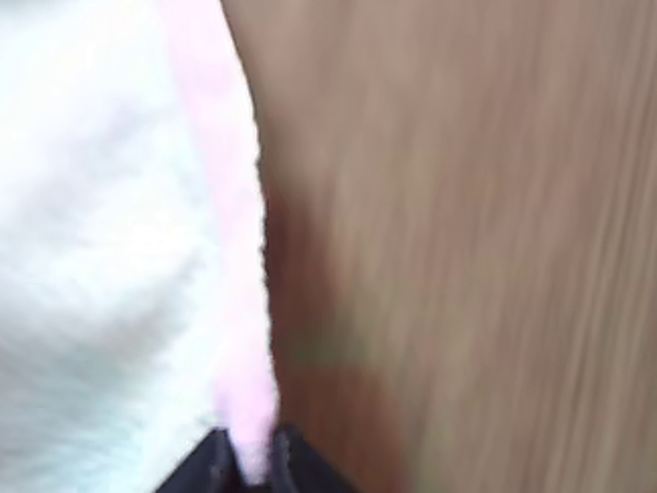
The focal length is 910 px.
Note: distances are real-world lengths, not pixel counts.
Based on this photo, what's the distance between point (328, 330) and point (41, 184)?
6.9 centimetres
quick q: point (29, 429) under 13 centimetres from the cam?
no
Quick one: depth of point (419, 166)?
20.3 centimetres
What's the distance from my viewpoint to point (544, 130)?
20.5 centimetres
What's the distance to point (558, 263) from the camera position?
19.9 centimetres
Estimate depth: point (168, 160).
19.5 centimetres
Depth reading at point (41, 184)?
18.9 centimetres
I want to know how far point (328, 330) is from the camera.
19.6 centimetres
